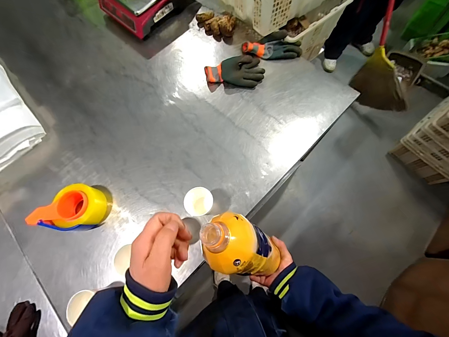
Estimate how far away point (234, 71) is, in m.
0.69
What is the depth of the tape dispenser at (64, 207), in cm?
57.5
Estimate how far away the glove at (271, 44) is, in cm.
73.3
